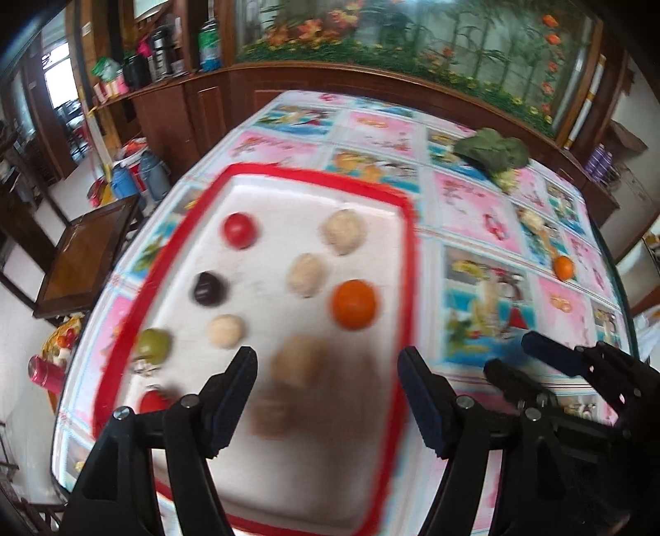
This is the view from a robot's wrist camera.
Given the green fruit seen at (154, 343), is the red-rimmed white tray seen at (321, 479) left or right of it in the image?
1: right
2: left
1
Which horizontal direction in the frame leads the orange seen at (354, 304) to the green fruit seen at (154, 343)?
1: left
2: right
1
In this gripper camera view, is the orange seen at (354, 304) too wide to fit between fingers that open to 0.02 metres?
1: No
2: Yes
2
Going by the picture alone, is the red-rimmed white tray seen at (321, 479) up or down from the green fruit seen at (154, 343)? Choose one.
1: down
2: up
1
